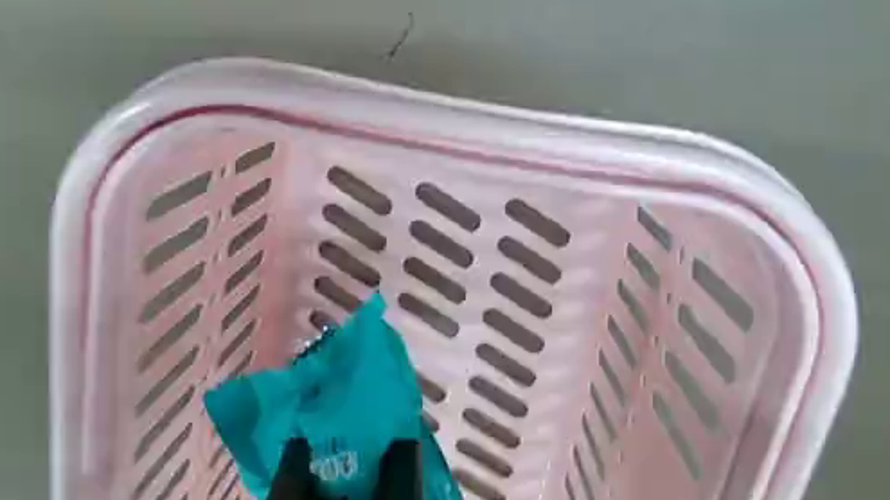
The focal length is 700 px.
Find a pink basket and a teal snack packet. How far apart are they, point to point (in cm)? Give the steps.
Pink basket: at (623, 310), depth ~ 28.9 cm
Teal snack packet: at (347, 396), depth ~ 15.4 cm
Gap across the image ~ 10.5 cm
Depth gap = 28.9 - 15.4 = 13.5 cm
Distance = sqrt(gap across the image**2 + depth gap**2) = sqrt(10.5**2 + 13.5**2) = 17.1 cm
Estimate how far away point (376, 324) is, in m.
0.17
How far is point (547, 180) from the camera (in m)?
0.16
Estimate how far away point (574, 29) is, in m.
0.29
